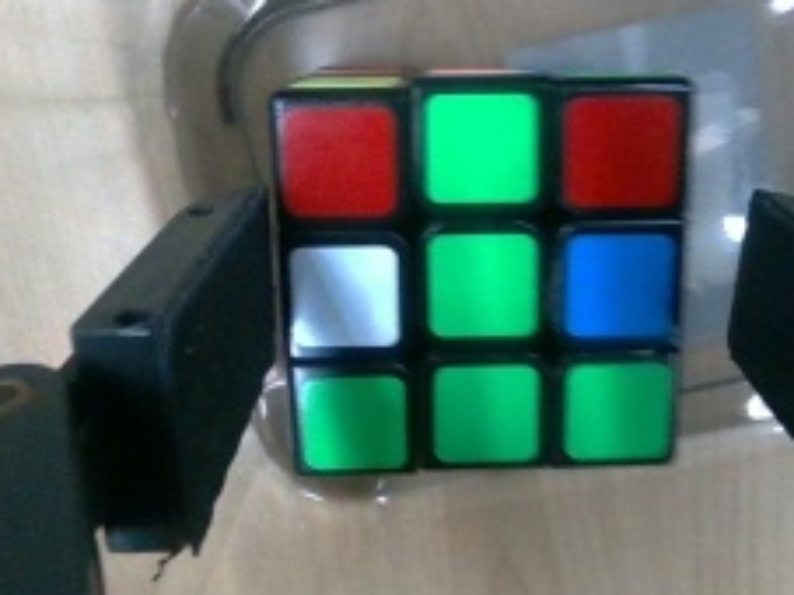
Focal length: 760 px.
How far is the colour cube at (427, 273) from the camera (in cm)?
8.6
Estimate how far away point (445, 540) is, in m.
0.180
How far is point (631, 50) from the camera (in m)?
0.159
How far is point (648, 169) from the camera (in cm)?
8.3
